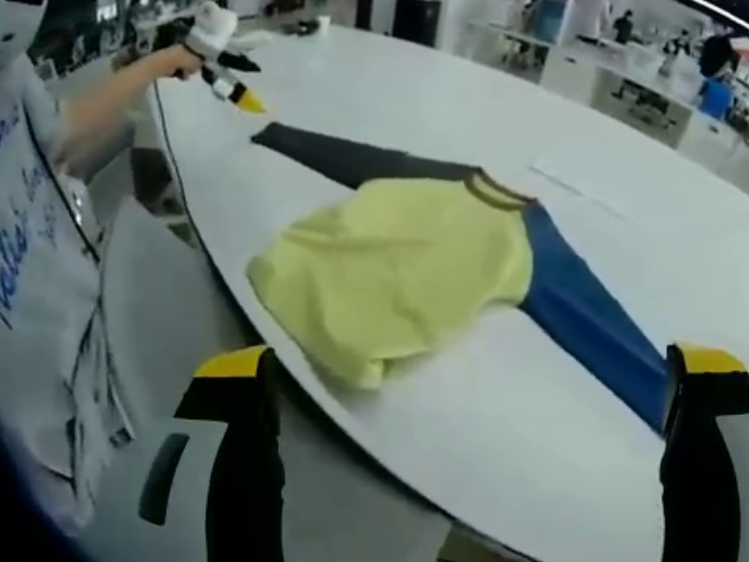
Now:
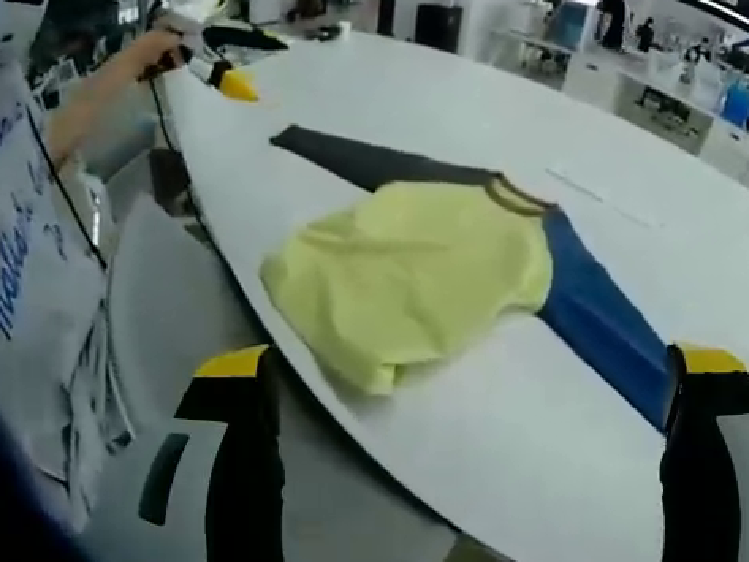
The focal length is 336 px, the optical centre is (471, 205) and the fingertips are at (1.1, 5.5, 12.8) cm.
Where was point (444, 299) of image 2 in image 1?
[429, 295]
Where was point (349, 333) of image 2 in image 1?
[338, 330]
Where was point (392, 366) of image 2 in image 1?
[381, 361]
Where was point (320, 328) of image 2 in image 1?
[310, 326]
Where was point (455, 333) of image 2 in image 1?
[441, 328]
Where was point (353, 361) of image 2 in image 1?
[344, 358]
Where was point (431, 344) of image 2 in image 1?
[419, 340]
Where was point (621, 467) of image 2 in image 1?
[609, 458]
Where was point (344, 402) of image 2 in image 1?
[334, 397]
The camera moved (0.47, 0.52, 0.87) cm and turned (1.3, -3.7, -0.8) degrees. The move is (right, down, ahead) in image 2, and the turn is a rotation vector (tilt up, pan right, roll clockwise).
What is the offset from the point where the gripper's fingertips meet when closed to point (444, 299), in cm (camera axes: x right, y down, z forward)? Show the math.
In image 1: (429, 295)
Lens distortion: small
With the camera's turn undone = (429, 295) rotated by (-1.3, 3.7, 0.8) degrees = (449, 302)
Disparity in x = 449 - 444 = 5 px, too small to triangulate
Depth ≈ 37.5 cm
Right of the camera ≈ -3.1 cm
Down from the camera ≈ 10.8 cm
Offset = (right, down, depth) - fingertips = (-3.1, 10.8, 37.5) - (1.1, 5.5, 12.8) = (-4.2, 5.3, 24.7) cm
Would closing now pinch that exact spot? no
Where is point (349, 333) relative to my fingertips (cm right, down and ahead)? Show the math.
In image 1: (338, 330)
Lens distortion: too large to triangulate
Depth ≈ 29.9 cm
Right of the camera ≈ -12.0 cm
Down from the camera ≈ 12.6 cm
Offset = (right, down, depth) - fingertips = (-12.0, 12.6, 29.9) - (1.1, 5.5, 12.8) = (-13.1, 7.1, 17.1) cm
Would closing now pinch that exact spot? no
